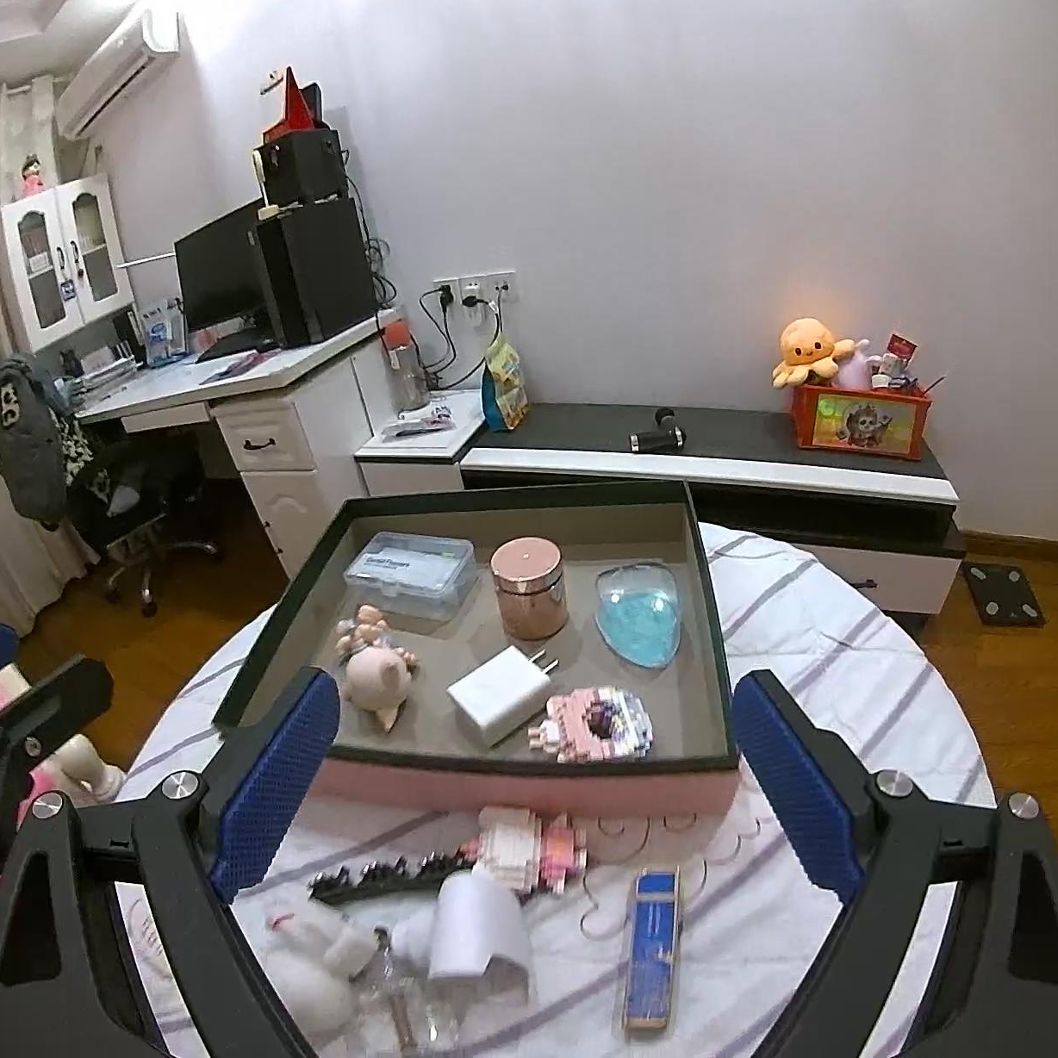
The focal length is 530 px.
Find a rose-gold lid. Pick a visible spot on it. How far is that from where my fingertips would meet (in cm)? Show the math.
Where the fingertips would meet: at (535, 679), depth ≈ 12.9 cm
Rose-gold lid: at (525, 565), depth ≈ 33.2 cm
Forward = object depth − fingertip depth = 33.2 − 12.9 = 20.3 cm
Right of the fingertips ≈ -0.5 cm
Down from the fingertips ≈ -1.6 cm
Distance = √(forward² + right² + down²) = √(20.3² + (-0.5)² + (-1.6)²) = 20.4 cm
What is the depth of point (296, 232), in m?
1.063
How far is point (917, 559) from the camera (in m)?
0.966
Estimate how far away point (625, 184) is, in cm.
108.0
